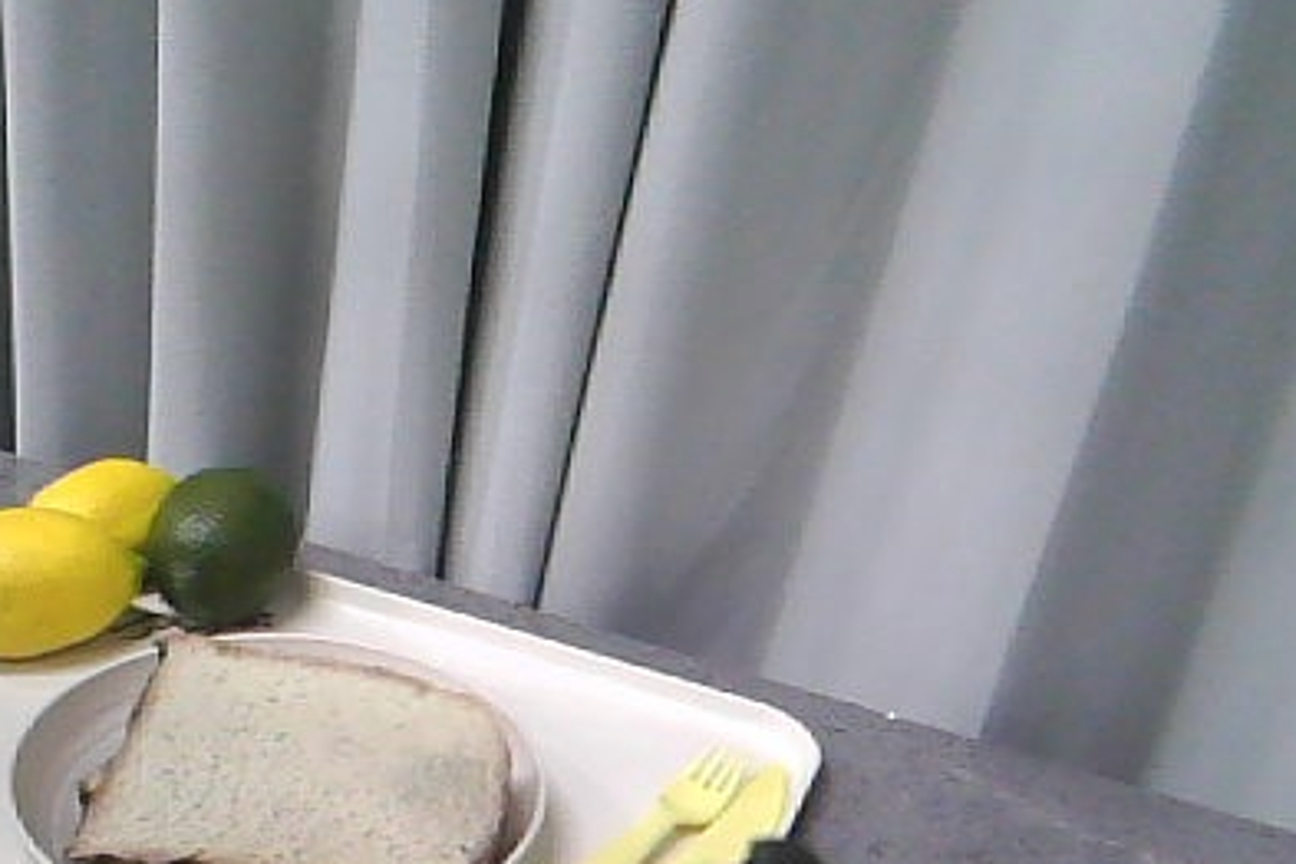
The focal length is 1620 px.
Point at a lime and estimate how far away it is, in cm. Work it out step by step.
Location: (222, 549)
Opposite edges: (150, 547), (295, 547)
Apparent span = 295 - 150 = 145 px
Physical span ~ 6.3 cm
Depth = focal length * physical span / apparent span = 1620 * 6.3 / 145 = 70.4 cm
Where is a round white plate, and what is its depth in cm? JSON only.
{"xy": [74, 737], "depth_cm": 61.8}
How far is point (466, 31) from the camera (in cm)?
69.9
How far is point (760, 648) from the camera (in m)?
0.83
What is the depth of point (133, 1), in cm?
80.5
